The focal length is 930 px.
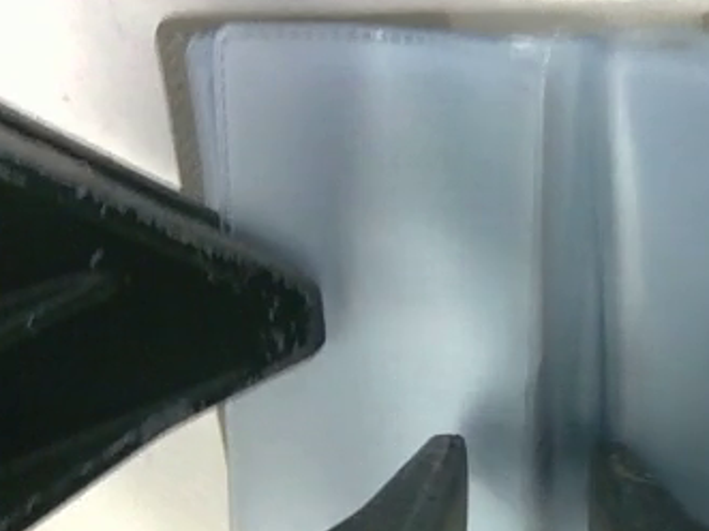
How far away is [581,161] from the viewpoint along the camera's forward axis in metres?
0.129

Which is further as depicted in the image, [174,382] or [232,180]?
[232,180]

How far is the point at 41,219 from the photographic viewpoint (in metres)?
0.115

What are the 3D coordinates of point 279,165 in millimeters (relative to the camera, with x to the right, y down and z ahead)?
(-11, -15, 153)

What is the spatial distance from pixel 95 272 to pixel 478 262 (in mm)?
53

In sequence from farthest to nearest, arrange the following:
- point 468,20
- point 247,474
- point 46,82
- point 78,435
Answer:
point 46,82 → point 247,474 → point 468,20 → point 78,435

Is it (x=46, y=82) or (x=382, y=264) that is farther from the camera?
(x=46, y=82)

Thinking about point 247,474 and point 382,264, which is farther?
point 247,474

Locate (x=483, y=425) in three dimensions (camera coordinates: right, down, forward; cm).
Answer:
(2.1, 2.5, 14.6)

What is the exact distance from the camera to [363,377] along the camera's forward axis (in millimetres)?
155

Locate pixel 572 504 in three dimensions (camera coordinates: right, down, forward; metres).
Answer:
(0.035, 0.038, 0.143)

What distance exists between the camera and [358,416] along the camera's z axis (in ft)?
0.516

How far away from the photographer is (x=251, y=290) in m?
0.134

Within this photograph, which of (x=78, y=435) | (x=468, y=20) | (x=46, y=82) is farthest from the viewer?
(x=46, y=82)

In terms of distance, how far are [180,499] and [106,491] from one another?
27mm

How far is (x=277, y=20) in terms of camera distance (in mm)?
168

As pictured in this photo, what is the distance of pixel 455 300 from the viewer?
0.143 meters

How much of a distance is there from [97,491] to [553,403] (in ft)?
0.474

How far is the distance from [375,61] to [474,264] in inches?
1.30

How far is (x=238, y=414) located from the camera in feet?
0.554

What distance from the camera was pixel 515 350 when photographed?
0.460ft

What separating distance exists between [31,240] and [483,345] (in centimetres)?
6.4

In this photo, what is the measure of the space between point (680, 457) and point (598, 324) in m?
0.023
